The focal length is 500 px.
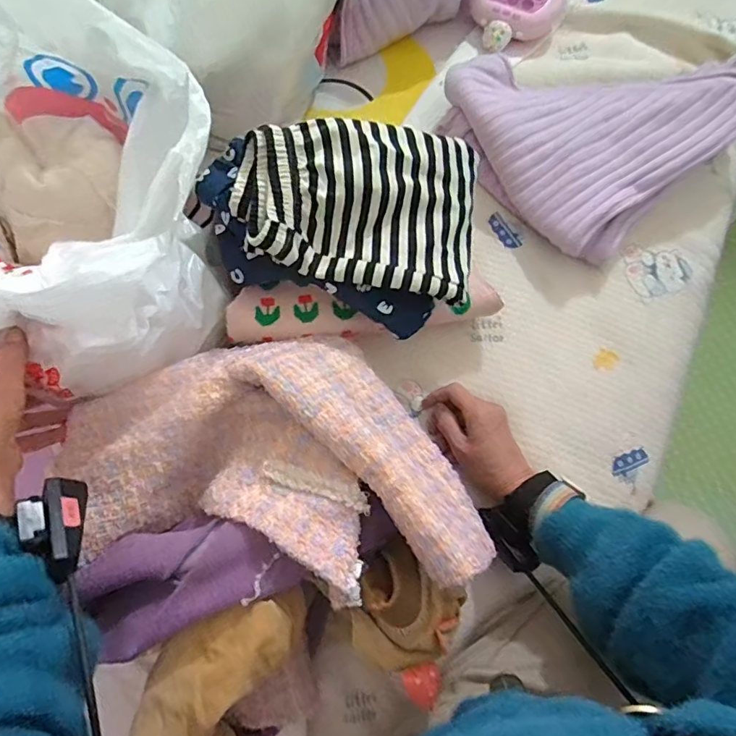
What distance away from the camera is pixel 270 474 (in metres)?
0.42

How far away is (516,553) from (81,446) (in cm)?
41.2

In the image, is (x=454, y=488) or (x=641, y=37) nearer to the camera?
(x=454, y=488)

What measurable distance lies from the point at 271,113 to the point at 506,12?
324mm

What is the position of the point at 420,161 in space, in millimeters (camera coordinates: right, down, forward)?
(49, -197, 469)

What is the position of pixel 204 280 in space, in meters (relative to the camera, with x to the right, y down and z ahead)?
(-0.161, -0.086, 0.480)

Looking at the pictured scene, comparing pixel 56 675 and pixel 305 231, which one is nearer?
pixel 56 675

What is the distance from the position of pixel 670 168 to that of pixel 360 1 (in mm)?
417

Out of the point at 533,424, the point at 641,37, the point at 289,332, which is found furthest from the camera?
the point at 641,37

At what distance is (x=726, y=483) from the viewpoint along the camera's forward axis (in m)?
0.97

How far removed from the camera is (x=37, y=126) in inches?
18.86

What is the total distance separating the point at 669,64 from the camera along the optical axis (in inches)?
24.09

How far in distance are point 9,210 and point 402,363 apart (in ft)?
1.33

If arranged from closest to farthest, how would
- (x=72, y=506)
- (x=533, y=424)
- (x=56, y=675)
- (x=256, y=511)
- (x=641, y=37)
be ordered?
1. (x=56, y=675)
2. (x=72, y=506)
3. (x=256, y=511)
4. (x=533, y=424)
5. (x=641, y=37)

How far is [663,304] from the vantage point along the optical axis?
59.2cm

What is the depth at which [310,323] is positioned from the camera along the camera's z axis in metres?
0.50

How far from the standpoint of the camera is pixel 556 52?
0.65m

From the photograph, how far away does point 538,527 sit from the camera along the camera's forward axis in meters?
0.46

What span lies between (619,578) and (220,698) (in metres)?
0.31

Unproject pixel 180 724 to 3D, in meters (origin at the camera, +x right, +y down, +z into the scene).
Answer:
(-0.135, 0.256, 0.355)

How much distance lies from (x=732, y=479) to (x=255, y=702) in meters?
0.96

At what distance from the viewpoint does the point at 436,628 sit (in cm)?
41.5

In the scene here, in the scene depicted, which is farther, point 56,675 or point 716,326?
point 716,326
